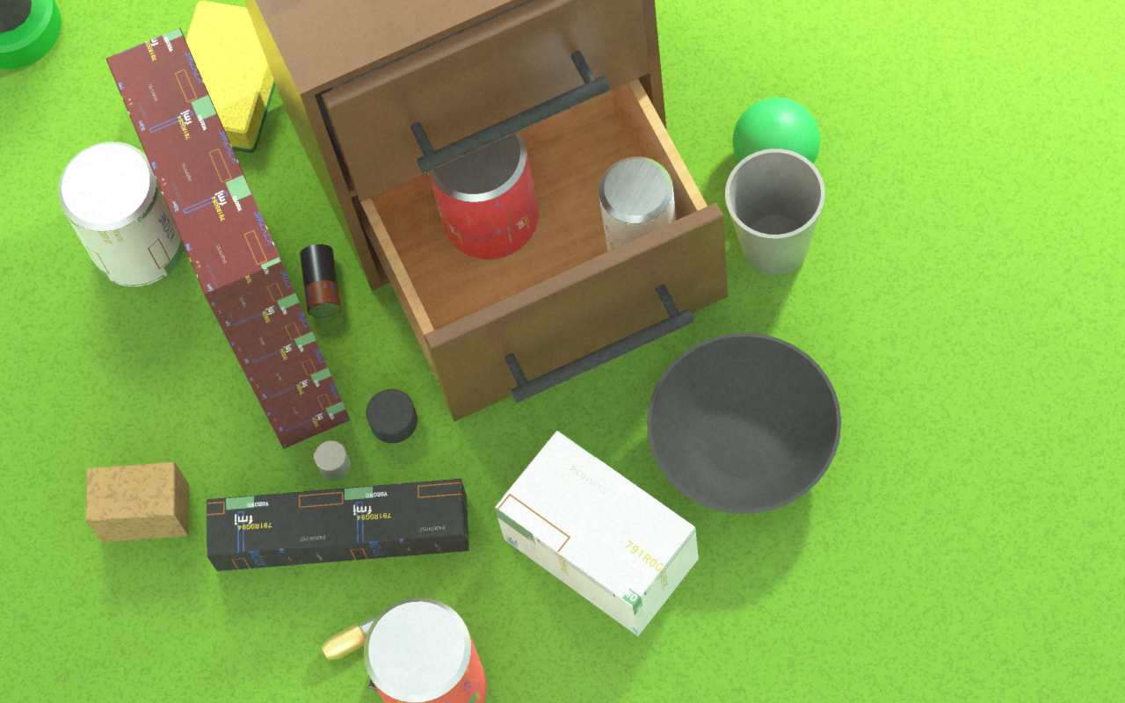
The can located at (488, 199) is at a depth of 1.9 metres.
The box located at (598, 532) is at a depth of 1.8 metres.
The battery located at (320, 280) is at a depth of 2.0 metres.
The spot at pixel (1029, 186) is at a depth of 2.0 metres.
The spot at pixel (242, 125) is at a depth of 2.0 metres.
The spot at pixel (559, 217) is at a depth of 2.0 metres.
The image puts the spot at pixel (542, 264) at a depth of 2.0 metres.
